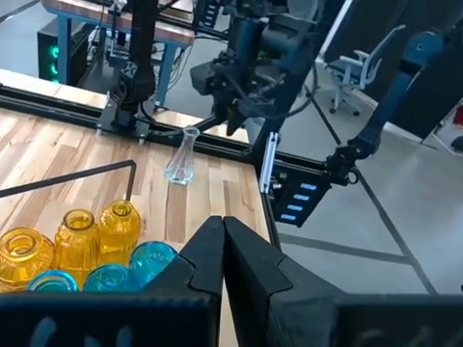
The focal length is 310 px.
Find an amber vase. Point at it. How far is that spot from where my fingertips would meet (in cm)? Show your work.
Where the fingertips would meet: at (225, 230), depth: about 11.0 cm
Amber vase: at (77, 230), depth: about 37.4 cm
Forward = object depth - fingertip depth = 37.4 - 11.0 = 26.4 cm
Right of the fingertips: about -15.3 cm
Down from the fingertips: about 4.7 cm
Straight-line distance = sqrt(forward^2 + right^2 + down^2) = sqrt(26.4^2 + (-15.3)^2 + 4.7^2) = 30.9 cm
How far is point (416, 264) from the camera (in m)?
2.157
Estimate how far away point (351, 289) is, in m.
1.815
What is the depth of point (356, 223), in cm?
233.1
